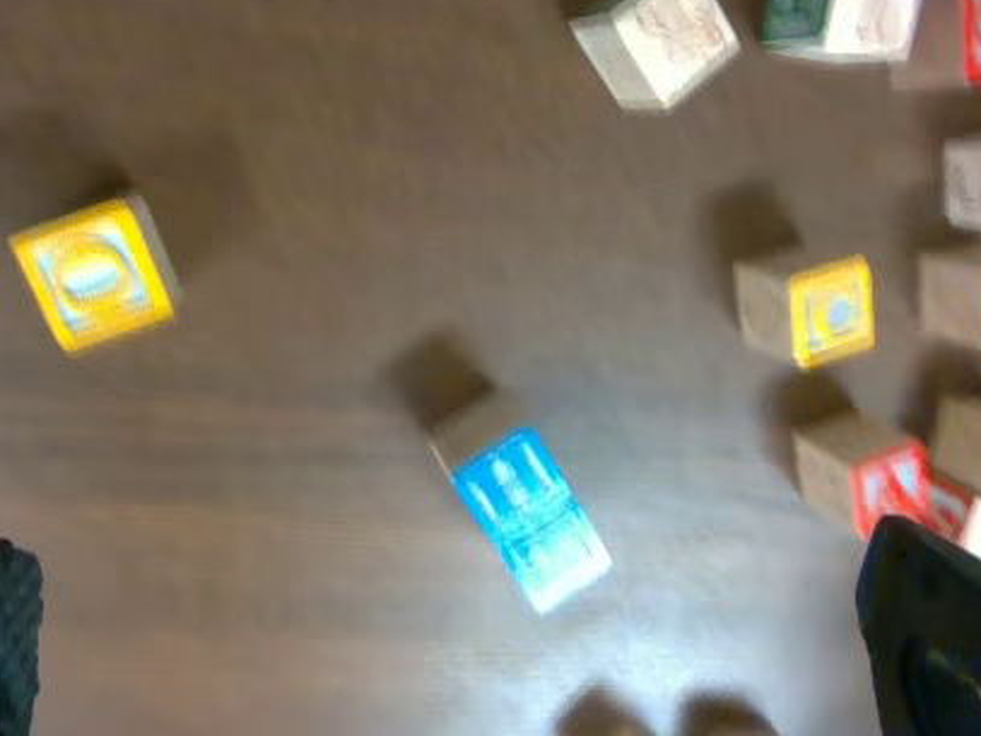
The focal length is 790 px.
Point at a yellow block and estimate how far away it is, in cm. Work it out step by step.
Pixel: (835, 288)
Edges: (828, 263), (835, 357)
Span in pixels = √((835 − 828)² + (357 − 263)²) = 94 px
True span ≈ 3.3 cm
Distance = focal length × true span / span in pixels = 790 × 3.3 / 94 = 27.7 cm
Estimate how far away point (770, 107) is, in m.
0.27
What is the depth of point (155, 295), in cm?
20.4
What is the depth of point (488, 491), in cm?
24.2
